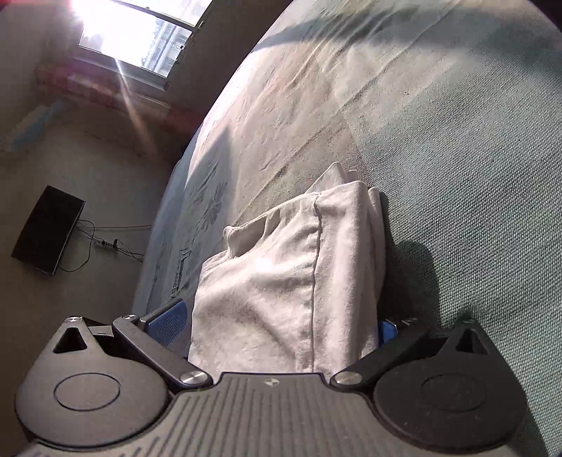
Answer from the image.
(1) What's the camera depth reading for the flat black box at pixel (47,230)?
Solution: I'd estimate 155.0 centimeters.
(2) What's the as-the-crow-flies distance from the flat black box at pixel (47,230) to the power strip at pixel (107,243)?
Solution: My estimate is 57.9 centimeters.
(3) How far is the bedspread at pixel (457,148) from where the picture was taken?
Solution: Maybe 11.1 centimeters.
